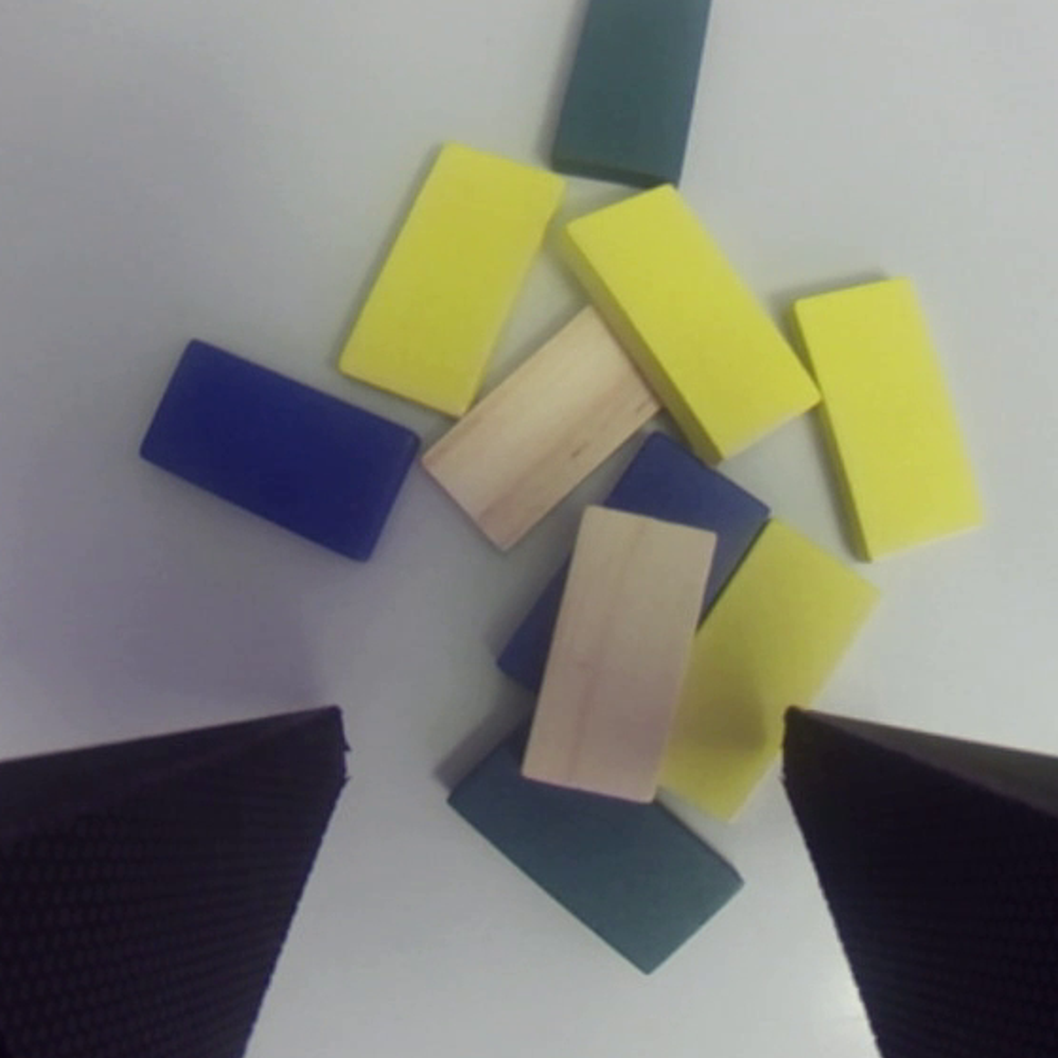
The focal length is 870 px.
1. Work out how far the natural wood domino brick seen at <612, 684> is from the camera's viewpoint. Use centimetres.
11.8
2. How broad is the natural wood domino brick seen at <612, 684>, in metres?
0.019
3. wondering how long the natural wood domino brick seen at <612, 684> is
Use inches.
1.5
